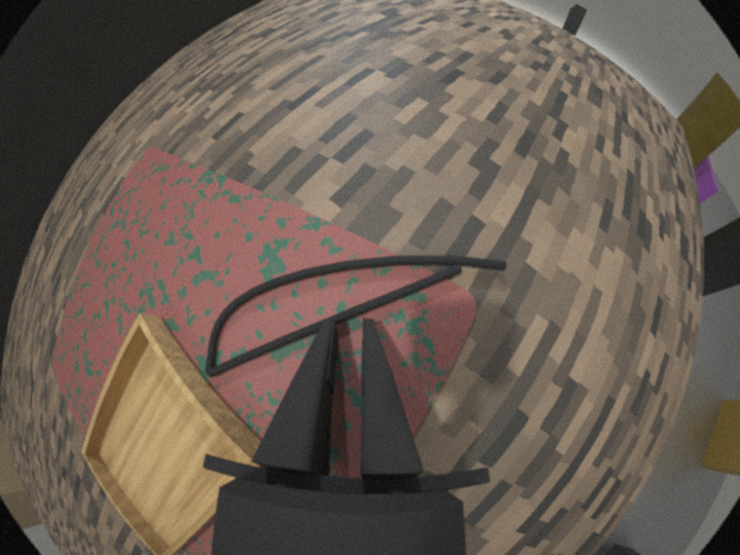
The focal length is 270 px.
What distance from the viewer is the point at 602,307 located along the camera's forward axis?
4.91 inches

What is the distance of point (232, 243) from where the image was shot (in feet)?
0.479

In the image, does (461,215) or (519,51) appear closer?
(461,215)

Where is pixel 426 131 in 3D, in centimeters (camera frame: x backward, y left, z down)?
(-16.3, -3.9, -10.1)

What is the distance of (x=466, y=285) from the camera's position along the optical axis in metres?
0.134

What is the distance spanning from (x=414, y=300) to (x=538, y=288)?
0.073m

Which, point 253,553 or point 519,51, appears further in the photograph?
point 519,51

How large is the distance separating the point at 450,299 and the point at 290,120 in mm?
170

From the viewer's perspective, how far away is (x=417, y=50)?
0.195 m

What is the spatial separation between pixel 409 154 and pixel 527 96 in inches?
5.80

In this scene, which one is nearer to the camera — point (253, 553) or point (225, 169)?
point (253, 553)

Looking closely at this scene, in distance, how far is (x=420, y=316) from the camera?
0.129m

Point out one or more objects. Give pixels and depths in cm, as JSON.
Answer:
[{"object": "tray", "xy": [161, 439], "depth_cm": 11.3}]

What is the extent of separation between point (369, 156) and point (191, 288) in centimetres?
14.0

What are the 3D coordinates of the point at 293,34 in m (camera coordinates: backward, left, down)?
(-0.222, 0.094, -0.299)

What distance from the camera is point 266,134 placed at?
0.171 metres

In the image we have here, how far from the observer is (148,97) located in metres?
0.224

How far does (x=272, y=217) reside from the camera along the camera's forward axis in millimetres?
149
